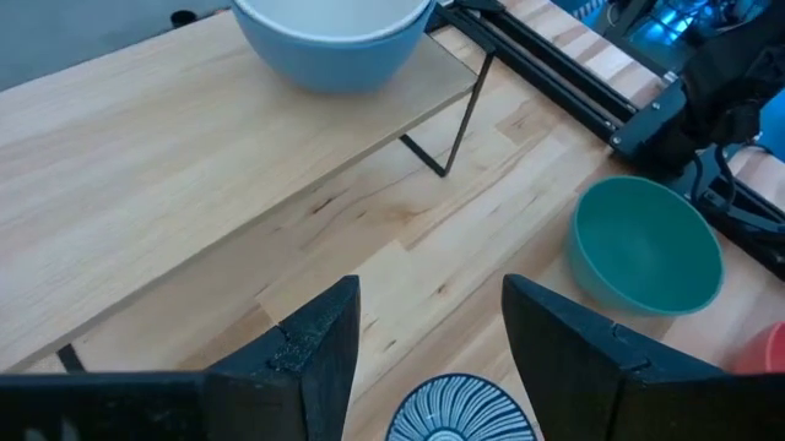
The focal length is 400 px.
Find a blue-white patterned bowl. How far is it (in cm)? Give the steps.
Pixel: (456, 409)
Edge pixels: (399, 407), (519, 407)
Apparent size = 519 - 399 = 120 px
Real size ≈ 9.7 cm
Distance = focal length × real size / apparent size = 400 × 9.7 / 120 = 32.3 cm
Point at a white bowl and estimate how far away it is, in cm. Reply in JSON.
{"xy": [317, 20], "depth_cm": 31.8}
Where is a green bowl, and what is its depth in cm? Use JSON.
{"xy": [644, 255], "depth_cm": 45.7}
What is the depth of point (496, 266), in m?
0.44
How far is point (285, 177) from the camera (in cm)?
28.8
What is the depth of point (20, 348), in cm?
21.1
